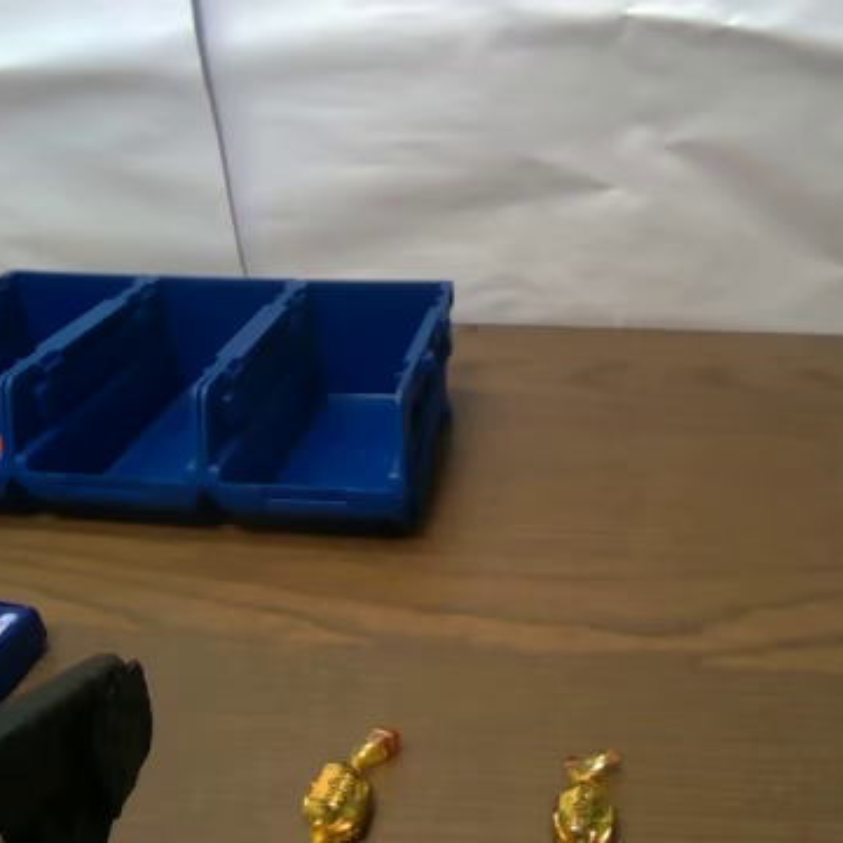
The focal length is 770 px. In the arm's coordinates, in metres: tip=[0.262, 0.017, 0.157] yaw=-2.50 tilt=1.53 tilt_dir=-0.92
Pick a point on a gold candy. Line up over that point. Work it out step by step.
Gold candy: at (340, 799)
Where the gripper would land: below the image
Gap right in the image: about -0.060 m
Gap up in the image: about 0.081 m
Image right, in the arm's axes = (cos(yaw), sin(yaw)) = (cos(-2.50), sin(-2.50)) = (-0.801, -0.598)
Image up, in the arm's axes = (-sin(yaw), cos(yaw)) = (0.598, -0.801)
Move = gap right * image right + gap up * image up = -0.060 * (-0.801, -0.598) + 0.081 * (0.598, -0.801) = (0.096, -0.029) m
Target = tip + move = (0.262, 0.017) + (0.096, -0.029) = (0.358, -0.012) m
Length of the move = sqrt(0.096^2 + (-0.029)^2) = 0.100 m
Lined up to begin with (within 0.02 m)? 0.100 >= 0.02, so no
